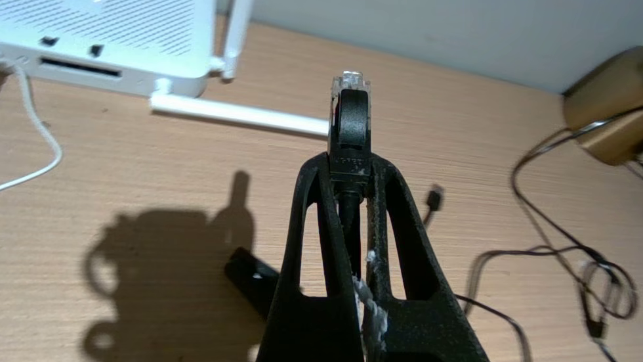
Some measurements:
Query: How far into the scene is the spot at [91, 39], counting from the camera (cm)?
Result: 34.6 cm.
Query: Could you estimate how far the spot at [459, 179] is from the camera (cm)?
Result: 47.6 cm.
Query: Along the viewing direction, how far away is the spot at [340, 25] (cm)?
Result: 47.7 cm.
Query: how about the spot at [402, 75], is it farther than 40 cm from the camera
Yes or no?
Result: Yes.
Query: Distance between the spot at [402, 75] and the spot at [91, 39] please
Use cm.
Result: 34.1 cm.
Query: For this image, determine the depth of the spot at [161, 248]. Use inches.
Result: 12.6 in.
